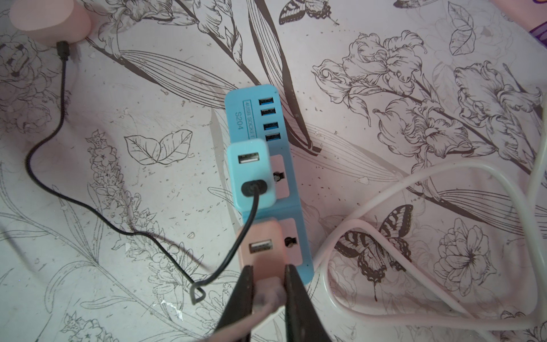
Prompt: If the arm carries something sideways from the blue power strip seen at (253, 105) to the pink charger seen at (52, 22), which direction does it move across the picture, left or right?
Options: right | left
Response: left

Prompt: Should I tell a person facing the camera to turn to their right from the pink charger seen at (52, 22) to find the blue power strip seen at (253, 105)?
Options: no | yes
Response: no

